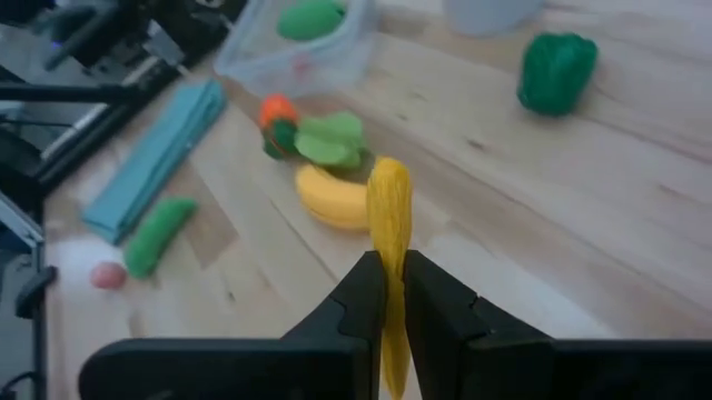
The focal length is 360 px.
Of the spot at (490, 316) and the spot at (349, 85), the camera is closer to the spot at (490, 316).
The distance of the spot at (161, 117) from the spot at (357, 80) is about 31.5 cm.
The distance between the lens and the spot at (357, 80) is 38.2 cm.
The actual distance between the spot at (515, 349) and the spot at (149, 73) is close to 75.2 cm.
In camera coordinates, the spot at (149, 73) has a depth of 63.8 cm.
From the spot at (490, 316) to the spot at (289, 132) it is 30.2 cm.
In camera coordinates, the spot at (515, 349) has a depth of 4.3 cm.
From where the picture was taken, the spot at (289, 132) is about 34.1 cm away.
